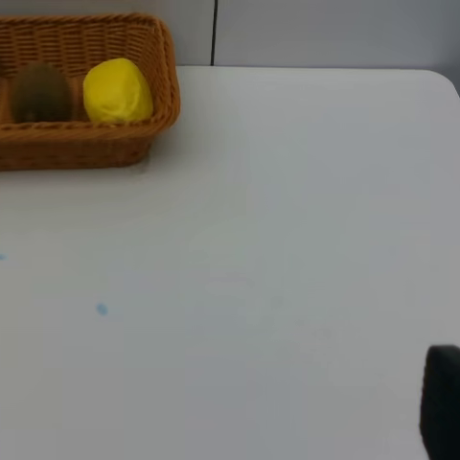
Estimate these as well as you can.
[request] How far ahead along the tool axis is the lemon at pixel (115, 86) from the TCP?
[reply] 14.8 in
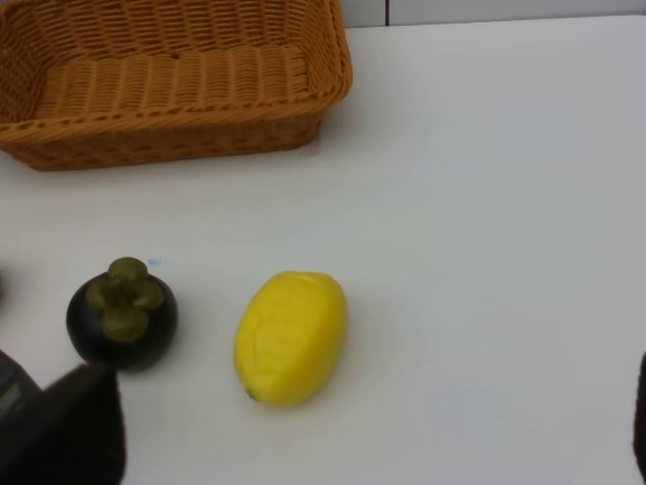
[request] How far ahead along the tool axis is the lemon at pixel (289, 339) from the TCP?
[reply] 8.8 in
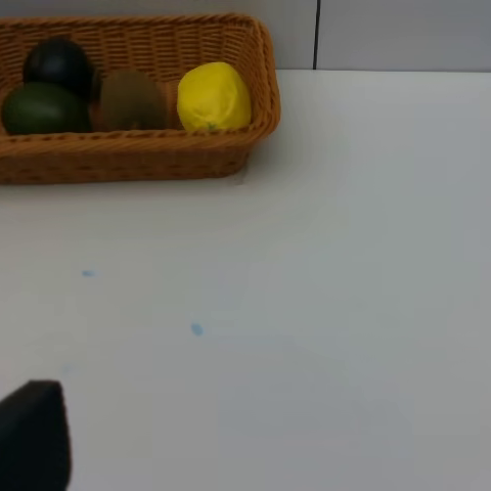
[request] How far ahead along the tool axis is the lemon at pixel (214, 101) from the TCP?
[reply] 14.5 in
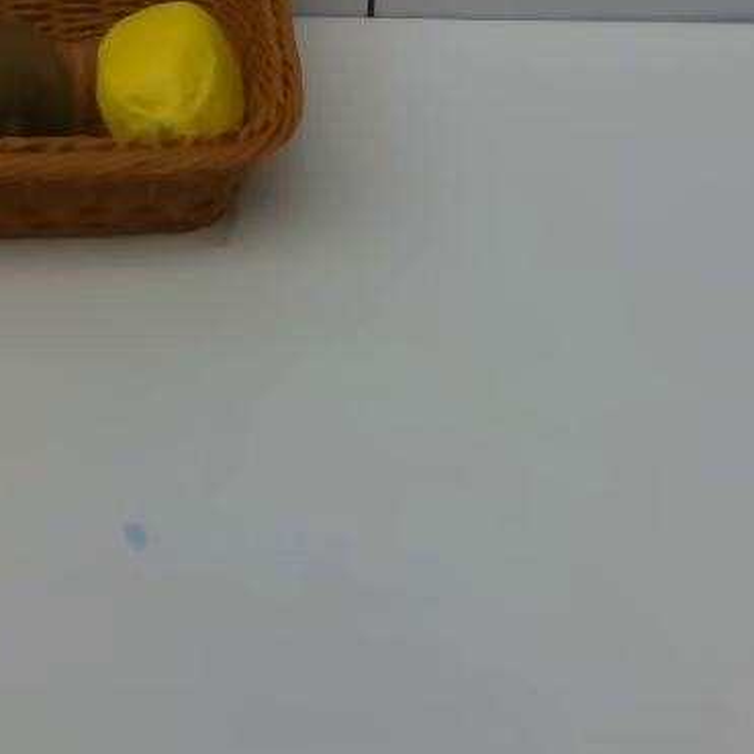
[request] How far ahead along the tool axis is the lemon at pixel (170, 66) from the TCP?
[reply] 14.7 in
